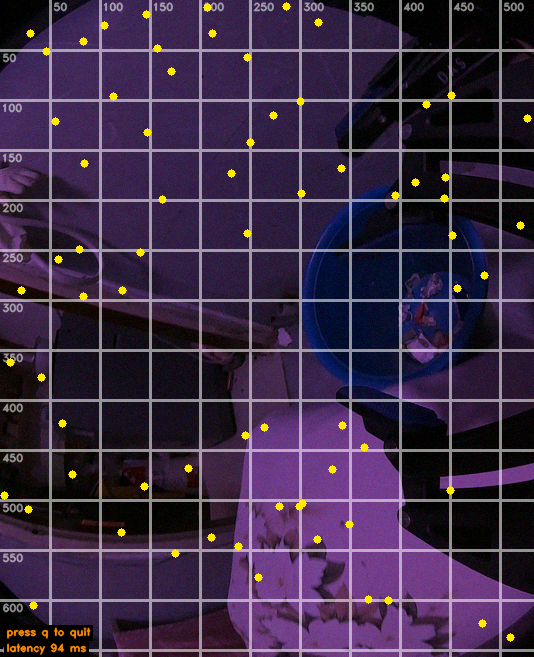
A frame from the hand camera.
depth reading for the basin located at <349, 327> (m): 0.412
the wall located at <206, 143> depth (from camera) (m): 0.443
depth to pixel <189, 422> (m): 0.993
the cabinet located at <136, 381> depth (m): 0.916
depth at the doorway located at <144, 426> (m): 0.841
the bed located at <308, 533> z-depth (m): 0.179
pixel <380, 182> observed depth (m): 0.589
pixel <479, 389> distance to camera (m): 0.134
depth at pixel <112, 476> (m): 1.043
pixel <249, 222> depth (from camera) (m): 0.677
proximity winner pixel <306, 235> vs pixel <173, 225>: pixel <173, 225>
